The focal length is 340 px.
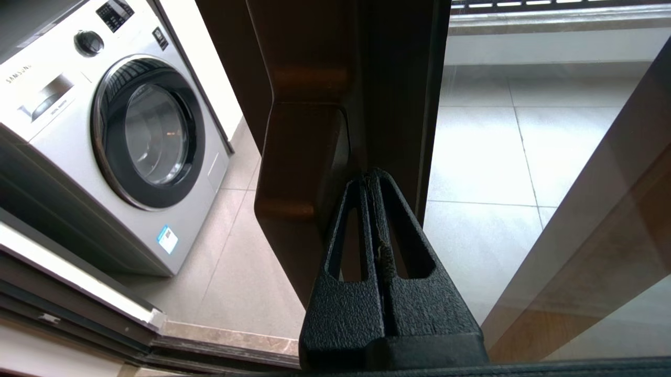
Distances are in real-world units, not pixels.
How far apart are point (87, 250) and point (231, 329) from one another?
56.6cm

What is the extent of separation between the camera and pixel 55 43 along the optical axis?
781 mm

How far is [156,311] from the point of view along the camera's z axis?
1143 millimetres

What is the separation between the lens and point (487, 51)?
4.882 ft

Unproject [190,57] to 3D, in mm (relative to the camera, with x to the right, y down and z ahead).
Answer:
(-551, -501, 1250)

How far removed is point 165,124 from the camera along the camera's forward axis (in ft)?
3.693

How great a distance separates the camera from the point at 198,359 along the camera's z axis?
106.0 cm

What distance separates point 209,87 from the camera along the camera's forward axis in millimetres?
1375

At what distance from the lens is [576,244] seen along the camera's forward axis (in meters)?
0.252

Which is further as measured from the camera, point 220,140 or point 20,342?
point 220,140

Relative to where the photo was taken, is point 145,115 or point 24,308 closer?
point 24,308

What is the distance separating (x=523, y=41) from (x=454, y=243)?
3.105 ft

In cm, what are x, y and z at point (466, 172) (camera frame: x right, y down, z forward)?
(51.6, -7.4, 133.7)

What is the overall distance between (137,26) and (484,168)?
1290 mm

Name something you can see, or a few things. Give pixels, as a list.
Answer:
- door stile (399, 78)
- handle (299, 173)

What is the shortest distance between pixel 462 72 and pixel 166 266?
152.3 centimetres

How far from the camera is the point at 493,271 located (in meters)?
1.104
